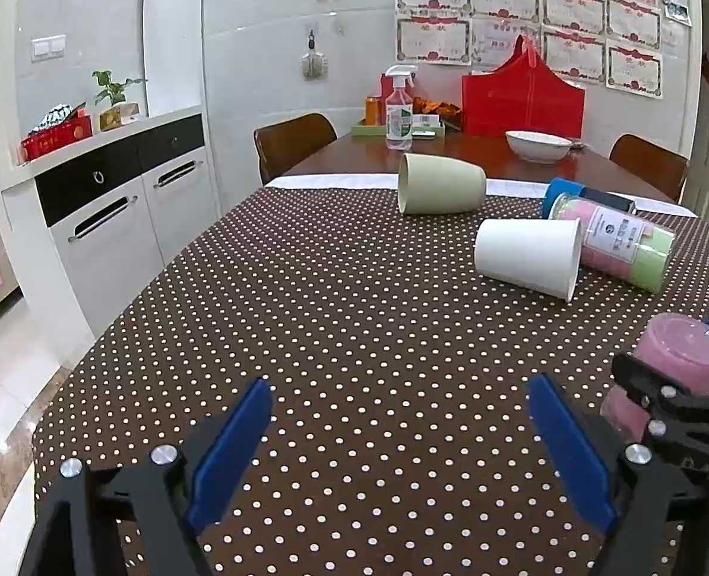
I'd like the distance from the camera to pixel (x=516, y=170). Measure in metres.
0.676 metres.
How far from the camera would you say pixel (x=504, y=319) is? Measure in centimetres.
27.4 centimetres.
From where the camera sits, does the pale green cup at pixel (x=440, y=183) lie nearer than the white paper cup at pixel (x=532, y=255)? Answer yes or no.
No.
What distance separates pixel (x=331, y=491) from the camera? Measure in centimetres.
16.7 centimetres.
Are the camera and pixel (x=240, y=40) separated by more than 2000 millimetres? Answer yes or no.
No.
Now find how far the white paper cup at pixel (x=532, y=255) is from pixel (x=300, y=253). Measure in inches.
9.2 inches.
